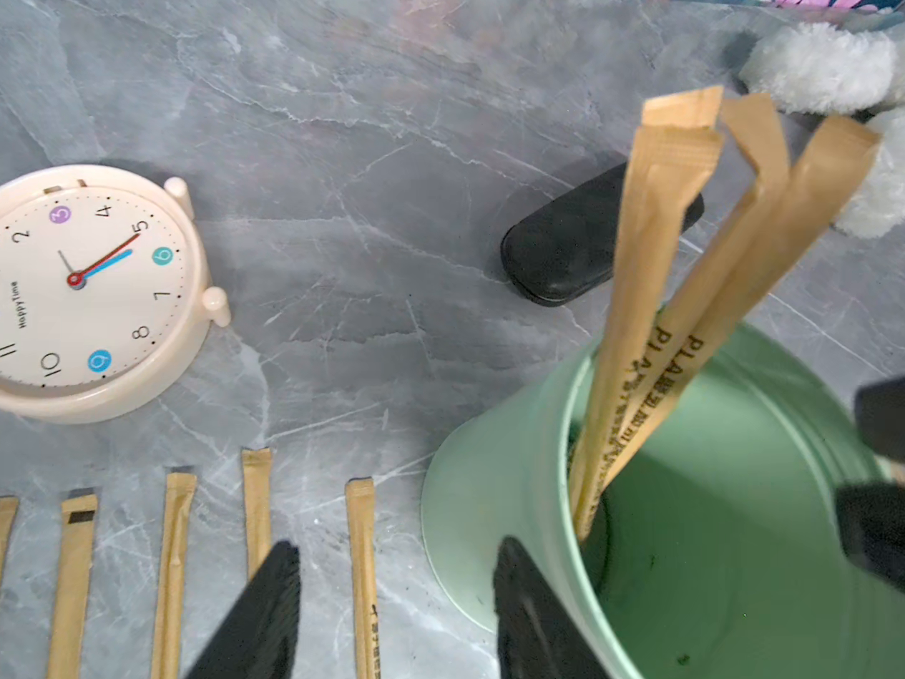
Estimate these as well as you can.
> Is the clock leftward or rightward of the gripper?
A. left
B. right
A
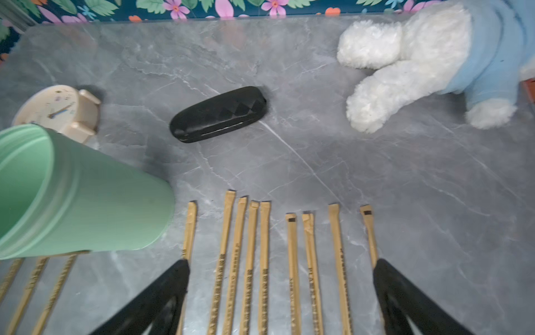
> Is the plush leftward or rightward of the gripper?
A. left
B. right
B
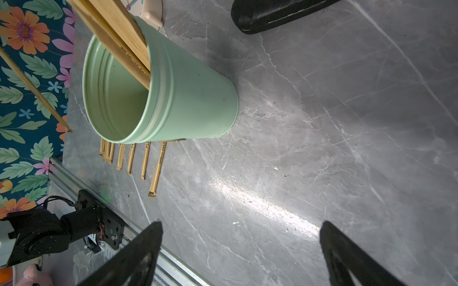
> Is the container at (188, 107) leftward or rightward of the gripper?
A. left
B. right
A
